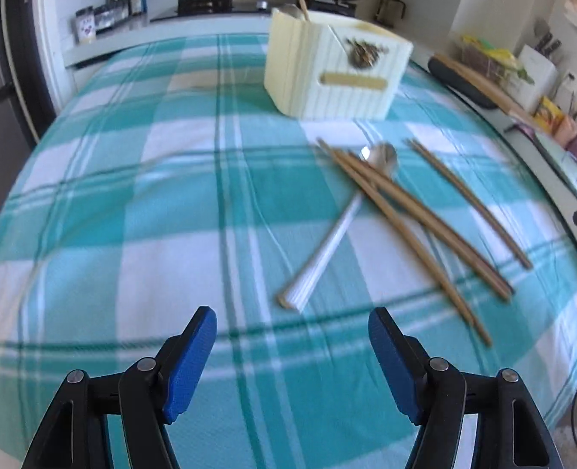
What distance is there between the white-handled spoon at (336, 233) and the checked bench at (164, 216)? 14.0 cm.
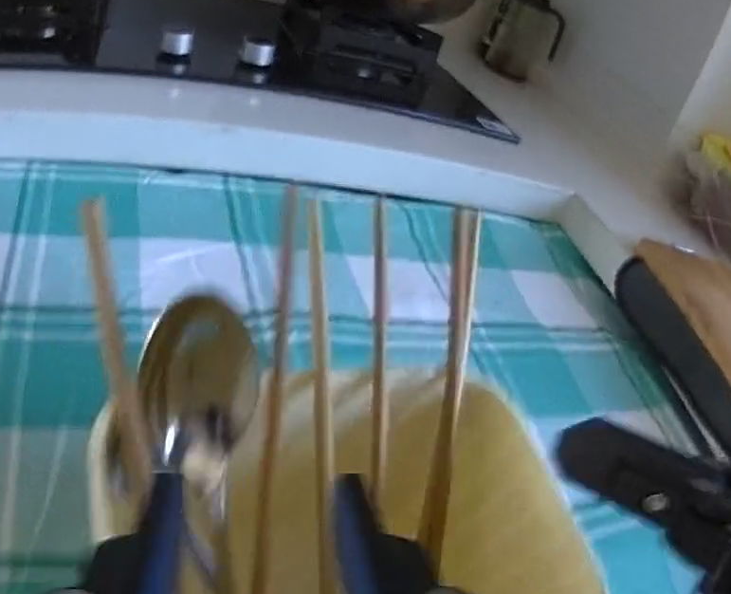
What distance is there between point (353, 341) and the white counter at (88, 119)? 29.0 cm.
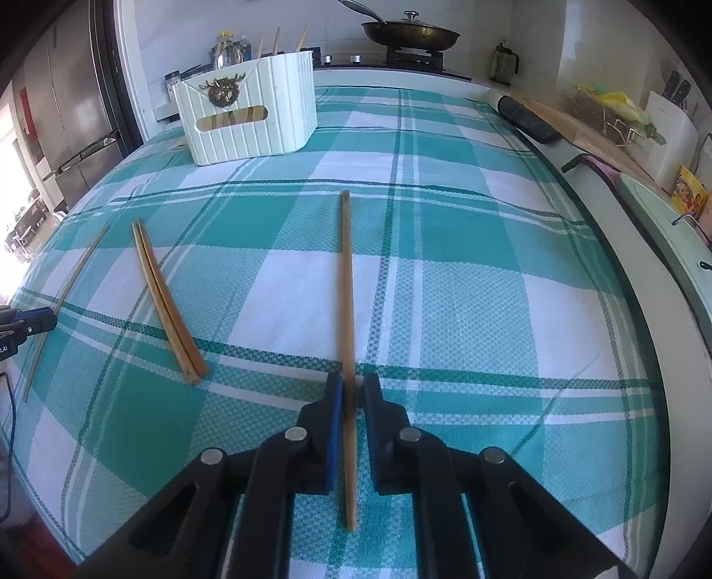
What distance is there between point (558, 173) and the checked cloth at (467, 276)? 27.7 cm.
